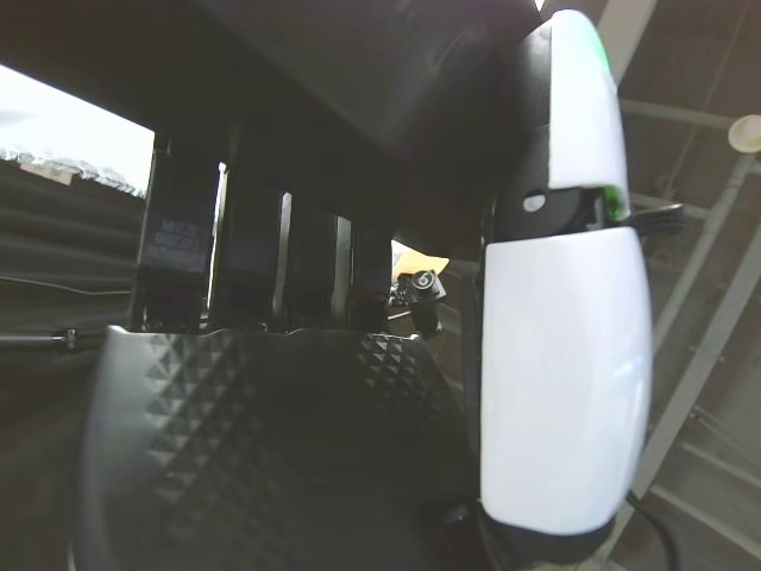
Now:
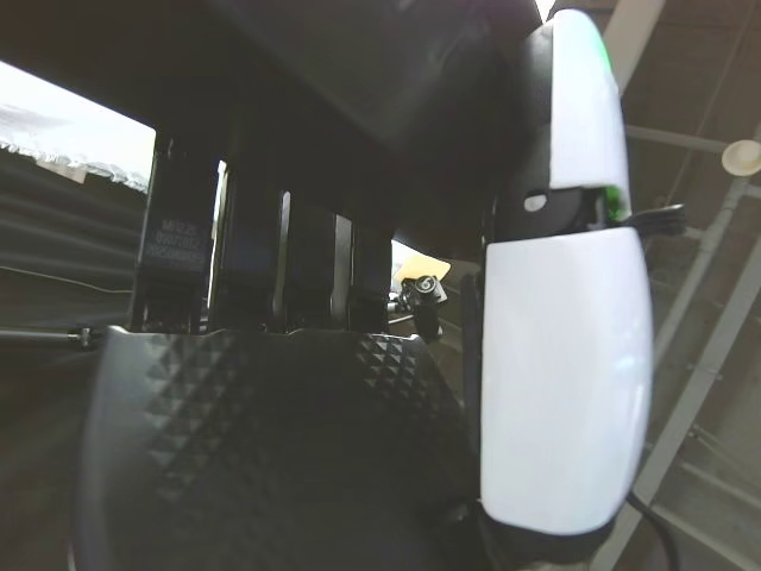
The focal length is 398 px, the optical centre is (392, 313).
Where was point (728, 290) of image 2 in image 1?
[731, 270]
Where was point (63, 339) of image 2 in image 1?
[48, 342]
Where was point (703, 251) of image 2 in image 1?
[707, 231]
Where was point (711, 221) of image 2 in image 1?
[716, 200]
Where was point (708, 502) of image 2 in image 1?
[707, 481]
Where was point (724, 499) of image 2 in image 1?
[724, 478]
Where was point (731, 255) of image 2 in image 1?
[736, 234]
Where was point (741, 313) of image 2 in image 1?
[744, 293]
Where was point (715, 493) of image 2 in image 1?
[715, 472]
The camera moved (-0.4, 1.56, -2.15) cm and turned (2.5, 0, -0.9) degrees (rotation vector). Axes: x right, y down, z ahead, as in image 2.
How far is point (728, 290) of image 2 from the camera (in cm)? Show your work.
Match in image 1: (731, 270)
Lens distortion: too large to triangulate
Depth ≈ 198.7 cm
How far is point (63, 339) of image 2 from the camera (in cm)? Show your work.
Match in image 1: (48, 342)
Lens distortion: too large to triangulate
Depth ≈ 47.0 cm
